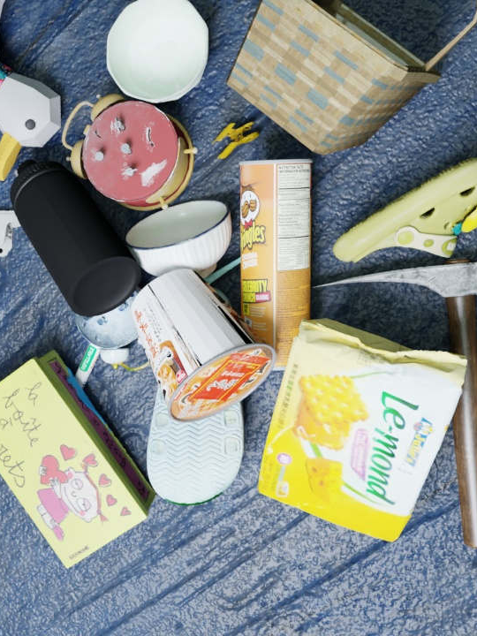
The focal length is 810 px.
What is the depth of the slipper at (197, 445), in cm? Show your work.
Edge pixels: (159, 388), (159, 496)
Actual size across the line of sight ≈ 12.1 cm
Apparent size = 496 − 388 = 108 px
Distance = focal length × actual size ÷ apparent size = 810 × 12.1 ÷ 108 = 90.8 cm
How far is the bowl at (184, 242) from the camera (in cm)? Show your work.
Edge pixels: (125, 237), (231, 237)
Actual size across the line of sight ≈ 11.6 cm
Apparent size = 231 − 125 = 106 px
Distance = focal length × actual size ÷ apparent size = 810 × 11.6 ÷ 106 = 88.6 cm
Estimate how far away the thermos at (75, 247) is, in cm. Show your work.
Edge pixels: (27, 160), (117, 307)
Actual size across the line of sight ≈ 19.3 cm
Apparent size = √((117 − 27)² + (307 − 160)²) = 172 px
Distance = focal length × actual size ÷ apparent size = 810 × 19.3 ÷ 172 = 90.9 cm
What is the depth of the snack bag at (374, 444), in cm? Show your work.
Edge pixels: (386, 338), (328, 521)
Actual size across the line of sight ≈ 19.5 cm
Apparent size = √((386 − 328)² + (521 − 338)²) = 192 px
Distance = focal length × actual size ÷ apparent size = 810 × 19.5 ÷ 192 = 82.3 cm
